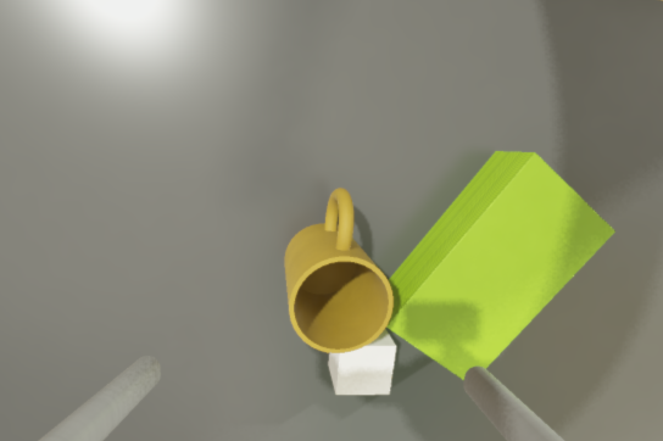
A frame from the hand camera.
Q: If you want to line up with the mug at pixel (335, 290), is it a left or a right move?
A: Right
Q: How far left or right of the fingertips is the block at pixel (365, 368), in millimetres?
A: 43 millimetres right
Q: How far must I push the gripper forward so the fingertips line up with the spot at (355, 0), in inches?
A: Around 6.9 inches
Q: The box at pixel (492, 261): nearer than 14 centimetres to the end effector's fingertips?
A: No
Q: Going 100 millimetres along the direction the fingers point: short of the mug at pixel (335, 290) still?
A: Yes
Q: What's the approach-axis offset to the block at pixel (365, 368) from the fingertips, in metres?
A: Around 0.180 metres
